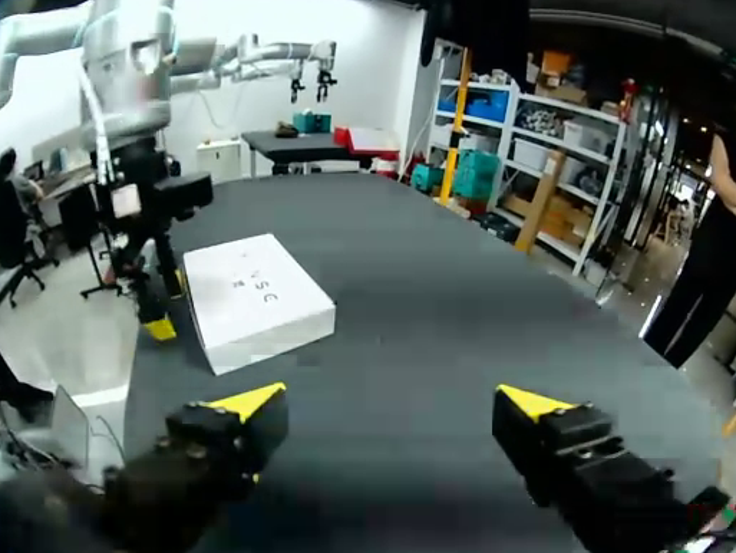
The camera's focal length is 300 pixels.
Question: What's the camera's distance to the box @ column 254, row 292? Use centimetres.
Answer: 32.3 centimetres

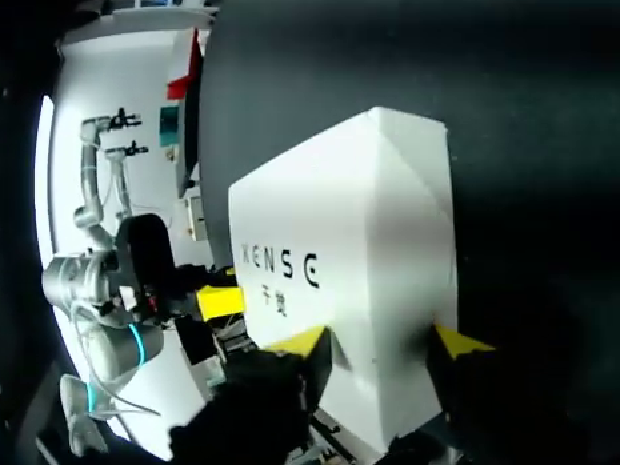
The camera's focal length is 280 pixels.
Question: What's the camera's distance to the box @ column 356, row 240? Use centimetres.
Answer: 8.9 centimetres

